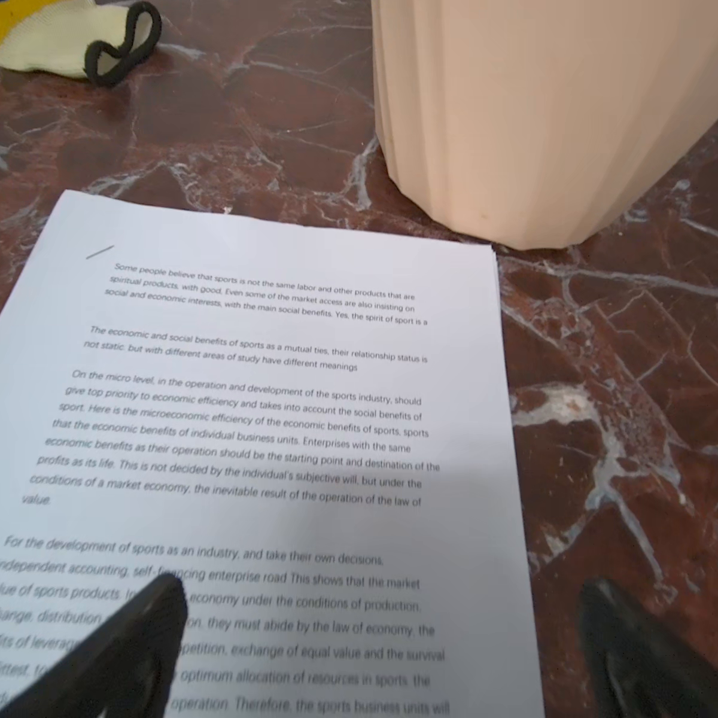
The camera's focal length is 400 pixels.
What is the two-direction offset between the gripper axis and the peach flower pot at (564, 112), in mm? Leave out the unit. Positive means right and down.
[65, -98]
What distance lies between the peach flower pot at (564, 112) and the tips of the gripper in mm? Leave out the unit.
157
